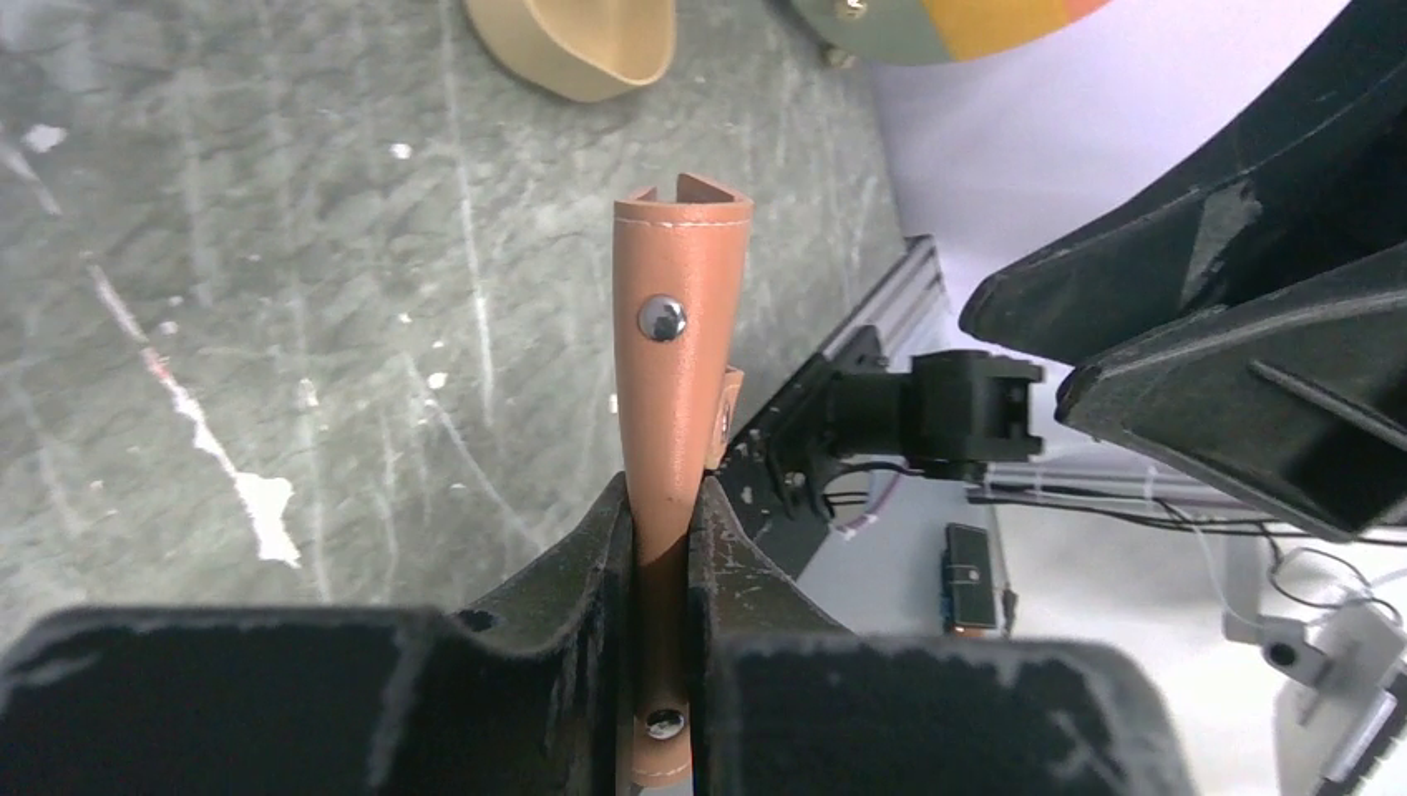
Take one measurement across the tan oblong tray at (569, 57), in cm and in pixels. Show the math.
True span ≈ 9.0 cm
Opposite edges: (490, 51), (672, 51)
Span in pixels = 672 − 490 = 182 px
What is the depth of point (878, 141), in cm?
66.0
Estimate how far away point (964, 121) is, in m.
0.68
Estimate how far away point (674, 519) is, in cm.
11.6
